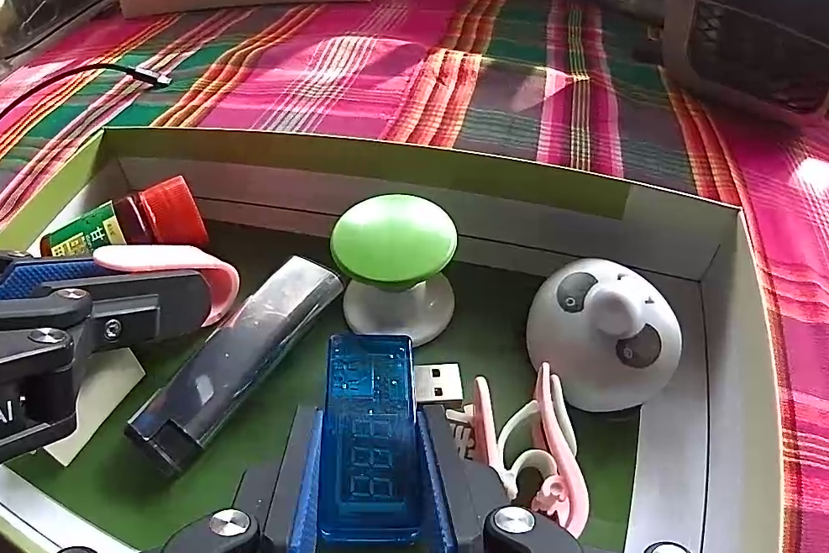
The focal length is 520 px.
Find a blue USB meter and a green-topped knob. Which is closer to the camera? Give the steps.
Blue USB meter: pixel (369, 436), depth ~ 11.4 cm
Green-topped knob: pixel (392, 243), depth ~ 13.4 cm
Depths: 11.4 < 13.4
Closer: blue USB meter
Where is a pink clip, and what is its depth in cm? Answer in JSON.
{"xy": [122, 258], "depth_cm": 13.6}
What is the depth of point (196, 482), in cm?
12.8
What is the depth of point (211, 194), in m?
0.194
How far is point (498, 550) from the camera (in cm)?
7.2
